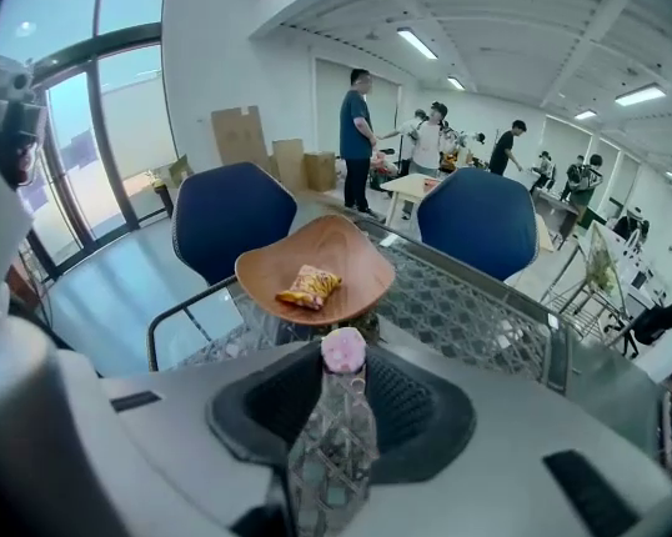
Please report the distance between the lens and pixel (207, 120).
190.7 centimeters

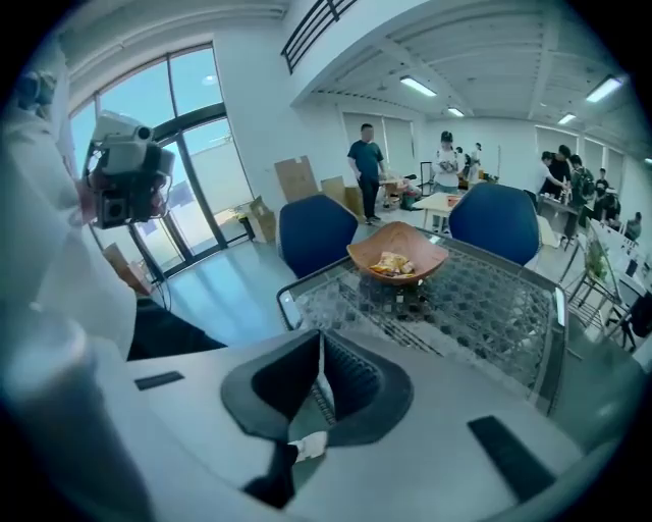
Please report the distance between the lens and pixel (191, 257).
263.8 centimeters

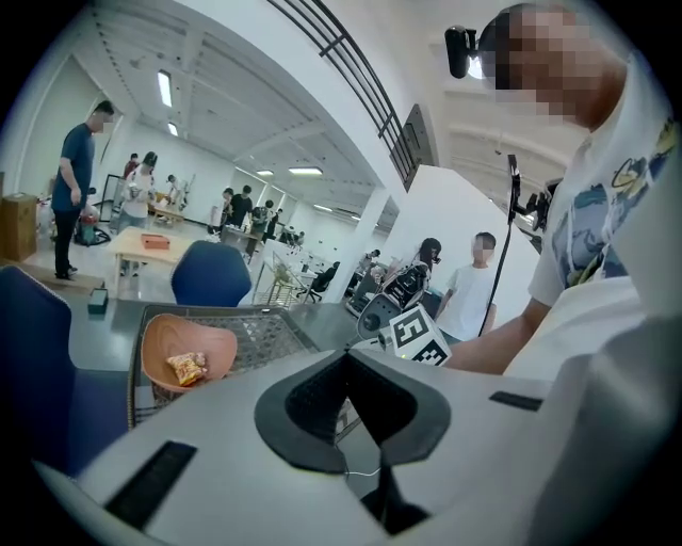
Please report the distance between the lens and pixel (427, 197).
301.9 centimeters

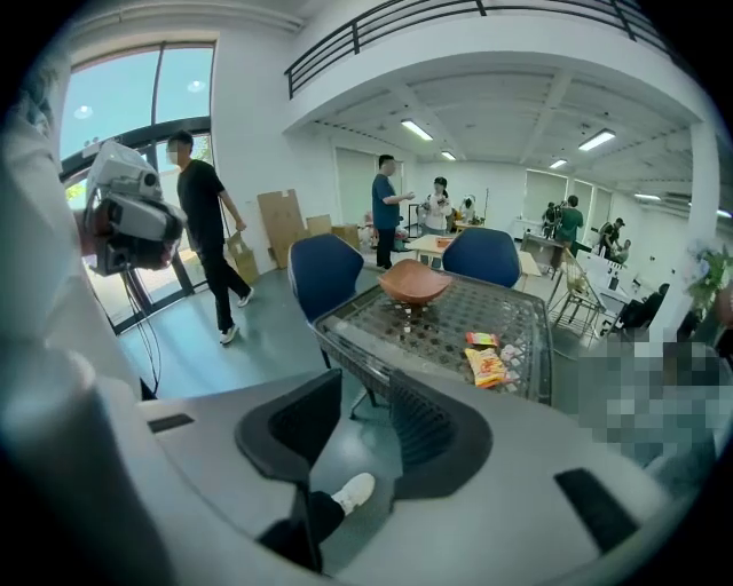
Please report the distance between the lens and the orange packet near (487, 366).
28.7 centimeters

